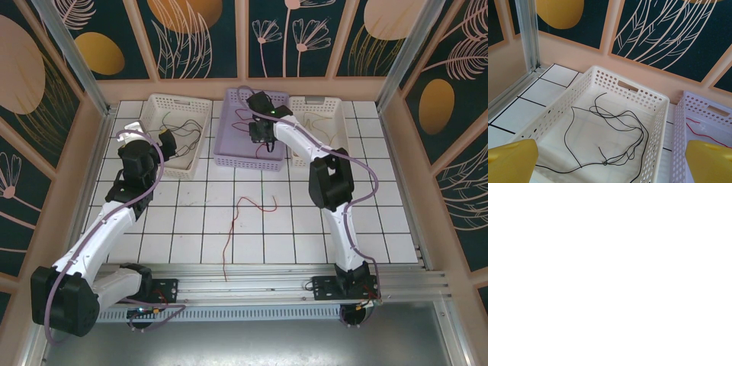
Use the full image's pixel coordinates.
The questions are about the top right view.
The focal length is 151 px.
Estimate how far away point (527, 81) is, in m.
0.498
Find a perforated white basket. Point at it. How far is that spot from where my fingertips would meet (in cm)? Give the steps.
Where the fingertips would meet: pixel (611, 147), depth ~ 9.4 cm
Perforated white basket: pixel (657, 126), depth ~ 38.9 cm
Forward = object depth - fingertip depth = 38.9 - 9.4 = 29.5 cm
Right of the fingertips ~ 12.4 cm
Down from the fingertips ~ 5.4 cm
Straight-line distance = sqrt(forward**2 + right**2 + down**2) = sqrt(29.5**2 + 12.4**2 + 5.4**2) = 32.5 cm
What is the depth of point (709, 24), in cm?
38.5
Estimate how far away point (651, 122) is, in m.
0.458
